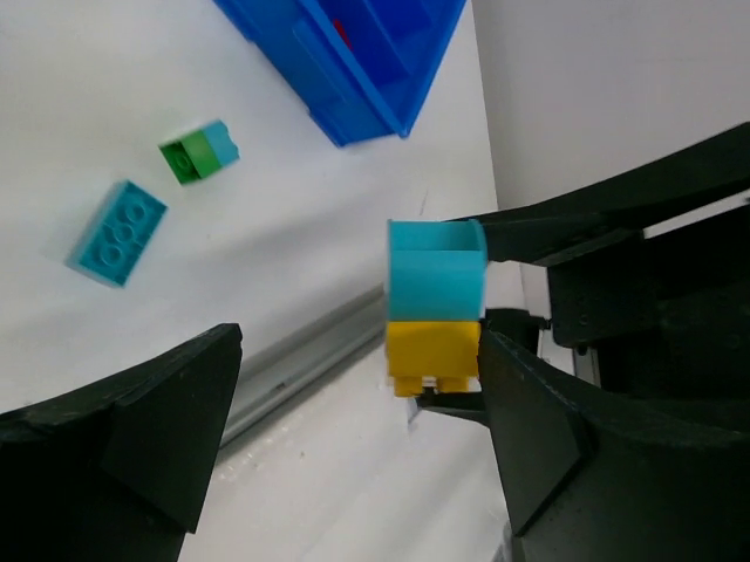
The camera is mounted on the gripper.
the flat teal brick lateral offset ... Left: 161 mm
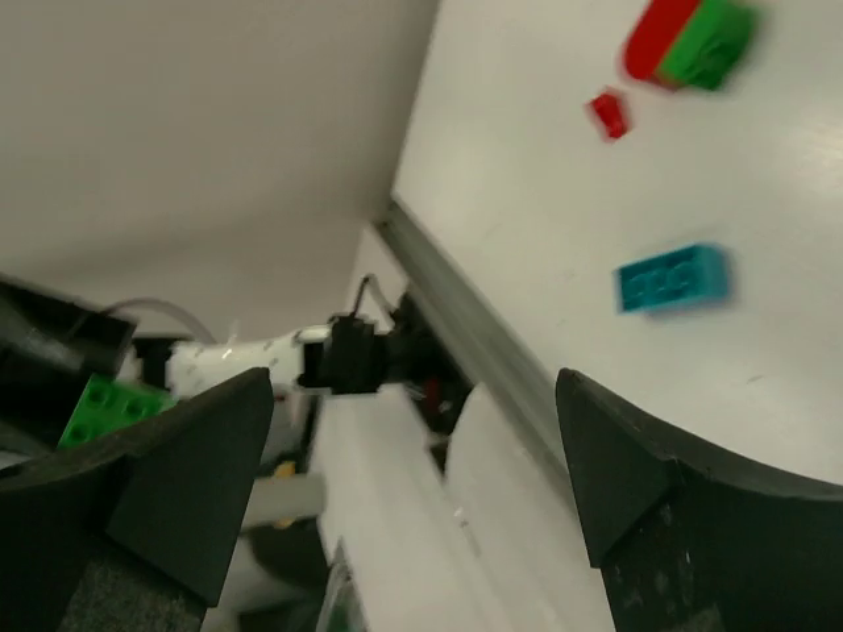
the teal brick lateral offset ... Right: 148 mm
